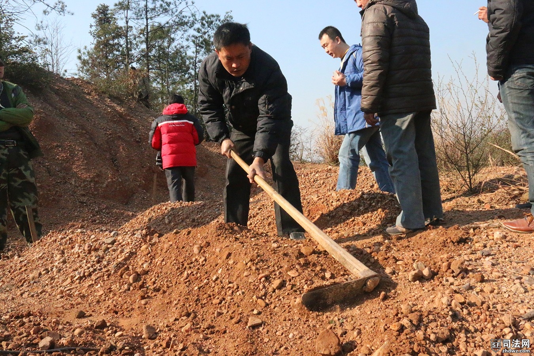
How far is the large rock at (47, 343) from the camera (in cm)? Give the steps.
Edges: (38, 343), (54, 343)
Physical size ≈ 8.1 cm
Apparent size = 54 - 38 = 16 px
Focal length ≈ 450 px
Distance = focal length × physical size / apparent size = 450 × 8.1 / 16 = 227.8 cm
